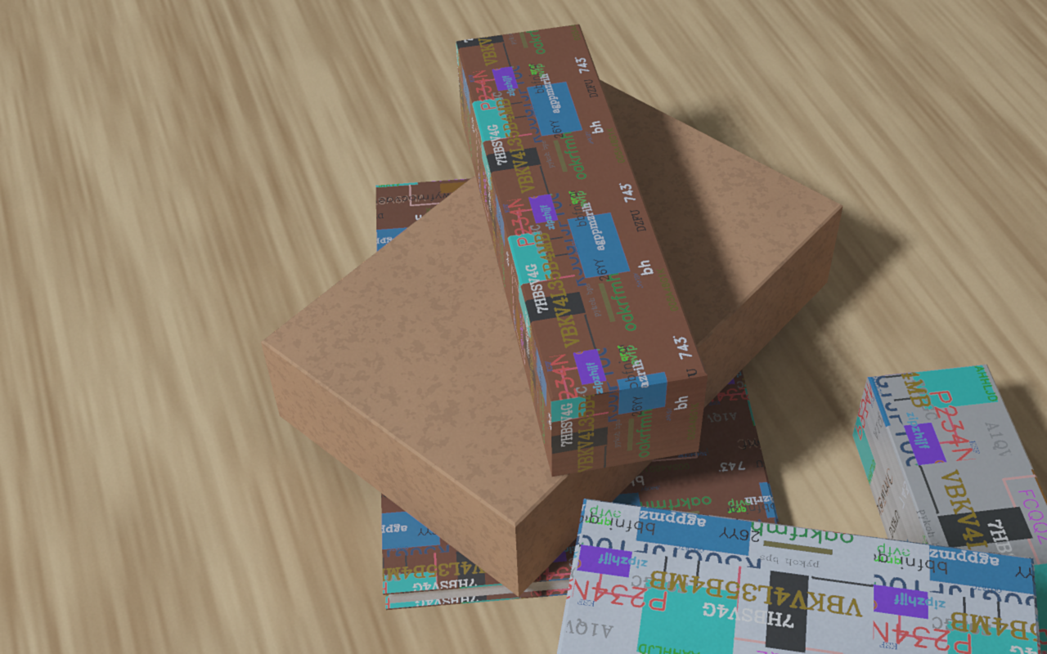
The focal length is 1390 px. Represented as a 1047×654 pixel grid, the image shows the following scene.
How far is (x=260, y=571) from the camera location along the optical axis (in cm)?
49.0

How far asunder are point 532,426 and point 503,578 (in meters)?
0.05

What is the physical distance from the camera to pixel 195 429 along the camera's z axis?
20.96 inches

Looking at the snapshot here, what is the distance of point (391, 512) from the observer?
49.2 cm

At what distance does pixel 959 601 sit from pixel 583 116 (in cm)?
25.6

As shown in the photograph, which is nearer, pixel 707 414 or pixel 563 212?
pixel 563 212

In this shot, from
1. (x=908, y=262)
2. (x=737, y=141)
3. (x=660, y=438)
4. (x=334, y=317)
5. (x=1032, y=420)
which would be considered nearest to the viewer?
(x=660, y=438)

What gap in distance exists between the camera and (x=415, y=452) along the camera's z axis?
455 mm

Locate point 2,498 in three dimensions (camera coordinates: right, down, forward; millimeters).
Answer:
(-192, 63, 513)

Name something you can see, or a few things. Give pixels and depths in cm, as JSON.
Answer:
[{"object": "box", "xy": [577, 256], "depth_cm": 45.5}]

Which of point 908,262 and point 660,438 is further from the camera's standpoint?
point 908,262

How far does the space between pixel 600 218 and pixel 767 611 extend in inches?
7.82

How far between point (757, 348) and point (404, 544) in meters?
0.15

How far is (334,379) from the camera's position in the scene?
0.47m

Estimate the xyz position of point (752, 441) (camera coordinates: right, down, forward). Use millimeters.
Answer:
(84, 42, 509)

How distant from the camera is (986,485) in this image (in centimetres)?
46.3

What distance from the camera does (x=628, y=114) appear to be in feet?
1.85

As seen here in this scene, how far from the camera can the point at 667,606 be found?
0.969ft
